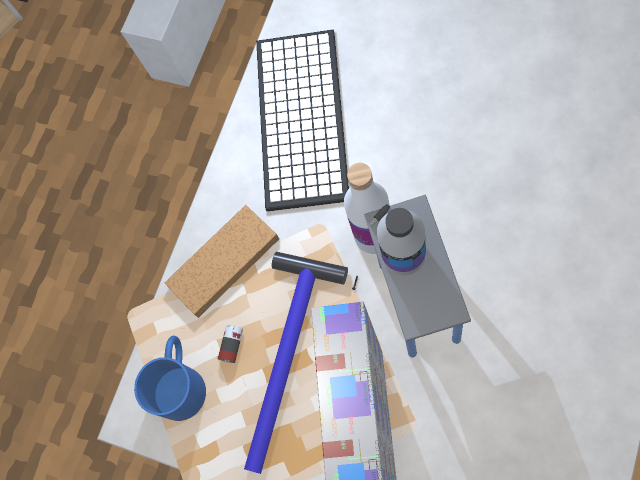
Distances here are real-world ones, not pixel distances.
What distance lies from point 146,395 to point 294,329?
0.227 metres

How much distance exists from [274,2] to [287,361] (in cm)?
61.8

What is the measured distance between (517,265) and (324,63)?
445 millimetres

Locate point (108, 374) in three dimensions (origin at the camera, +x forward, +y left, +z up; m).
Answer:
(2.058, 0.560, -0.356)

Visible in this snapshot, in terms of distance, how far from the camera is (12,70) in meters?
2.415

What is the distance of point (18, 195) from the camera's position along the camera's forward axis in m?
2.270

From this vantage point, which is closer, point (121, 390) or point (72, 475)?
point (121, 390)

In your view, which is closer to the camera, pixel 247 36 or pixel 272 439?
pixel 272 439

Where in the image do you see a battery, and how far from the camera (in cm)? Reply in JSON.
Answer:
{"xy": [230, 344], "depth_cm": 111.7}

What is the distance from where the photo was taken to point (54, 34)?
2435 millimetres

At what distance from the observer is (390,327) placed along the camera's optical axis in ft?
3.668

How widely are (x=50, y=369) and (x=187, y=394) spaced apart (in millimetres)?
1181

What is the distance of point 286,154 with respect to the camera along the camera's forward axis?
1211 mm

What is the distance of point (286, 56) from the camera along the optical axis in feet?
4.154

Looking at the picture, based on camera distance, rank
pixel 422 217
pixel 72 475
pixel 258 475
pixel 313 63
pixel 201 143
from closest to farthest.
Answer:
pixel 422 217, pixel 258 475, pixel 313 63, pixel 72 475, pixel 201 143

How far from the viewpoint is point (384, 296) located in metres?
1.134

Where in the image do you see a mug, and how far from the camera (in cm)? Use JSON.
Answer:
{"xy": [170, 386], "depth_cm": 113.3}

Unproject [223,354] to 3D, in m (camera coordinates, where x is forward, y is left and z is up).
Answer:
(1.114, 0.138, -0.164)

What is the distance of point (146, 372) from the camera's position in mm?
1082
